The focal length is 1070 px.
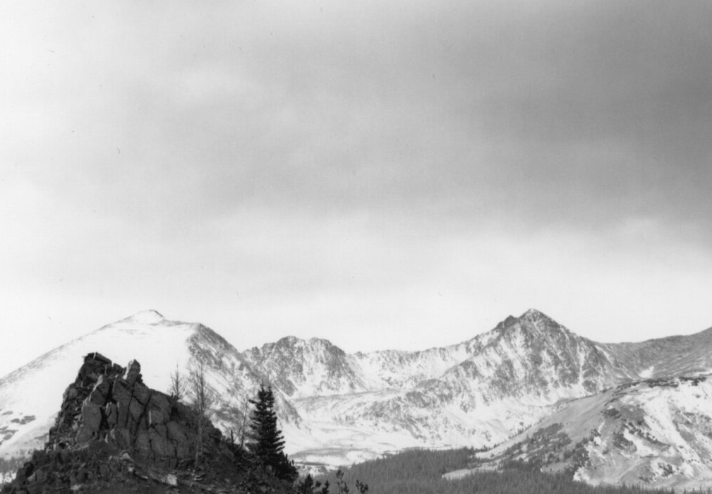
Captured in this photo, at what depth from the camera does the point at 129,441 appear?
53187 millimetres

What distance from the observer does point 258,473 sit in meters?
58.3

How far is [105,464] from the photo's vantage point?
50.1 meters

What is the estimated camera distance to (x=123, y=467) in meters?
50.0

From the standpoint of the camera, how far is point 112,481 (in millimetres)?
49068

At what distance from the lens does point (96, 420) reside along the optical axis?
53.5 metres

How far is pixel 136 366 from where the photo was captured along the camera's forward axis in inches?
2323
